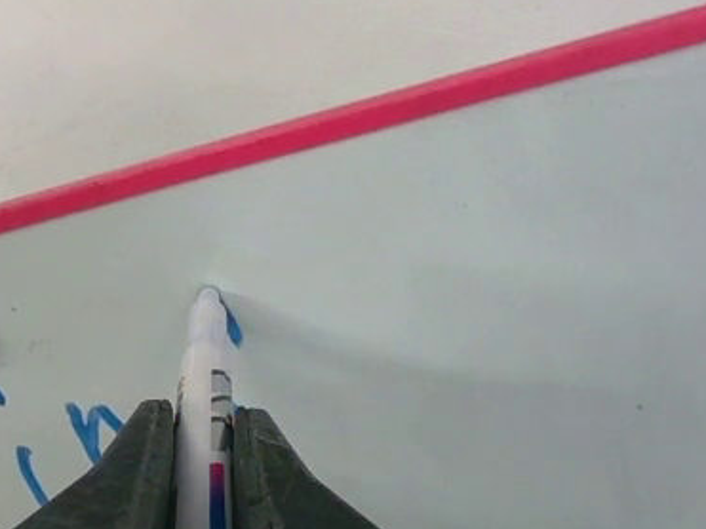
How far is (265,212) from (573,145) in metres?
0.06

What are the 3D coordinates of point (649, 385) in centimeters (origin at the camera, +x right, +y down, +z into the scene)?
(6.3, 2.7, 19.0)

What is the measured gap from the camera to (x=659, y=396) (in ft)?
0.63

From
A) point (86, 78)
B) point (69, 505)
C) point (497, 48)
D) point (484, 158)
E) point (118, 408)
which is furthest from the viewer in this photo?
point (86, 78)

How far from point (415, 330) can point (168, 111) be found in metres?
0.28

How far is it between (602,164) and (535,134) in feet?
0.05

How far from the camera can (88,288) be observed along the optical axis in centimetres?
17.9

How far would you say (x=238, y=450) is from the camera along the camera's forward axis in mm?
114

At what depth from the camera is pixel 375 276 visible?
0.593 feet

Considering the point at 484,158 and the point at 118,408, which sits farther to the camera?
the point at 118,408

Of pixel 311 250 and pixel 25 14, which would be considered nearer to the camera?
pixel 311 250

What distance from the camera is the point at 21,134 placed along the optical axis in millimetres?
439

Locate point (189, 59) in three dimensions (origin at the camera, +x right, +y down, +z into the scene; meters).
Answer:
(-0.087, -0.108, 0.436)

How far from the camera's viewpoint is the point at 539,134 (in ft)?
0.55

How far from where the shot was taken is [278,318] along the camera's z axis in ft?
0.60

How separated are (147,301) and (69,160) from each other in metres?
0.28

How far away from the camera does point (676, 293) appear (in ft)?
0.59
